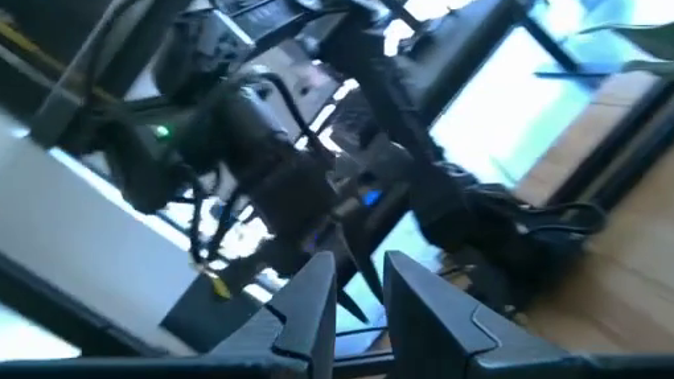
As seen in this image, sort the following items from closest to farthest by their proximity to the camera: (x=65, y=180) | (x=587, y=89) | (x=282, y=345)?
(x=282, y=345)
(x=587, y=89)
(x=65, y=180)

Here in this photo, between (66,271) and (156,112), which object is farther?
(66,271)

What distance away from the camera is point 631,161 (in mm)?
490

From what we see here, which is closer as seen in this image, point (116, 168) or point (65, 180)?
point (116, 168)

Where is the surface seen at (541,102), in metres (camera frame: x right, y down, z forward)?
(1.218, -0.521, 2.598)

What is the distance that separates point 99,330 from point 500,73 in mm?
3188

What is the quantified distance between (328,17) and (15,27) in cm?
347.4

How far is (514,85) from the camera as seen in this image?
304.0cm

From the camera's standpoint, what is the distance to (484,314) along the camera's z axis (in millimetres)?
72

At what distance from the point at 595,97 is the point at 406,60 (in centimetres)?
58.1

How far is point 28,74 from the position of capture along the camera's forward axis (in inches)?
119.22

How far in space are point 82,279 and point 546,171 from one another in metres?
3.625

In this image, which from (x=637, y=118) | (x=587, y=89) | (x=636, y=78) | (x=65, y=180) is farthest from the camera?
(x=65, y=180)

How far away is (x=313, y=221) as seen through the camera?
319mm

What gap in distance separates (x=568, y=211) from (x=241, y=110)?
1.304 feet

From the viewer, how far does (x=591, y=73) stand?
2372mm

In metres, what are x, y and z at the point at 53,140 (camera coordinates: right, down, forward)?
(-2.169, -0.374, 3.179)

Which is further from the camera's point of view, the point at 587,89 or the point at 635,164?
the point at 587,89

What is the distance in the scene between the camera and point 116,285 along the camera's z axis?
3.392 m

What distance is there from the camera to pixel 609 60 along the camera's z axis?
231.3cm

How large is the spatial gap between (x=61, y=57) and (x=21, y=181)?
972 mm

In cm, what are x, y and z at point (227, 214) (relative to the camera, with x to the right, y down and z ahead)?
(-8.0, 1.8, 31.2)

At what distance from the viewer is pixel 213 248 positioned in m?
0.308
